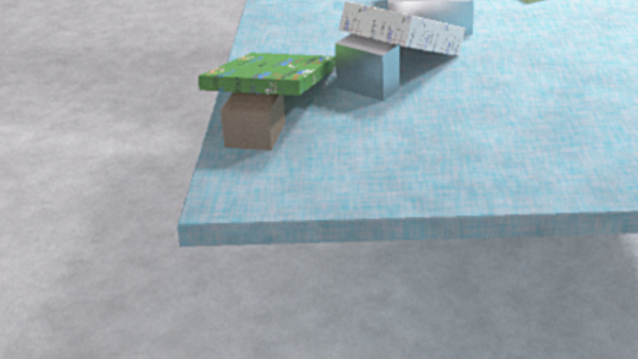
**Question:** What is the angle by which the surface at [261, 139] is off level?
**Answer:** 90 deg

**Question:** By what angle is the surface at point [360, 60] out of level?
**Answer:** 90 deg

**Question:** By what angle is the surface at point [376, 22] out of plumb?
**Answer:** 26 deg

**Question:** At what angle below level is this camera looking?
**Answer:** 32 deg

